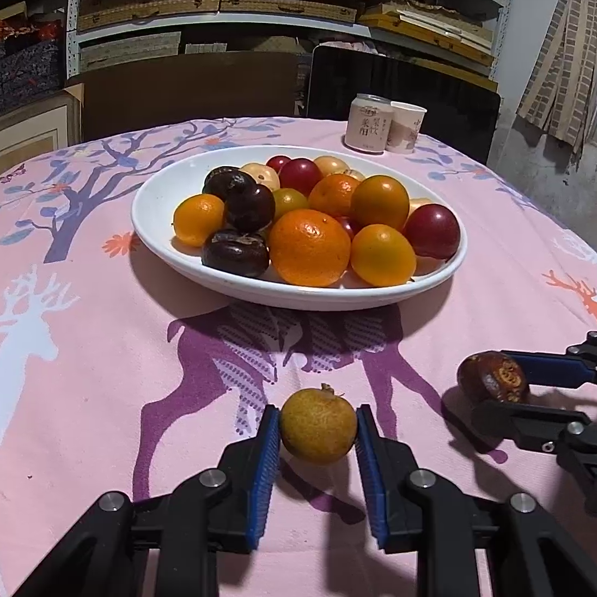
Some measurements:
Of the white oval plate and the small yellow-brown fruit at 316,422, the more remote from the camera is the white oval plate.
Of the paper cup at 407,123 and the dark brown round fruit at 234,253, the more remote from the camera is the paper cup.
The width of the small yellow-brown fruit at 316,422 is 2.7 cm.
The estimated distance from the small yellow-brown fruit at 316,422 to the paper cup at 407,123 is 51.4 cm.
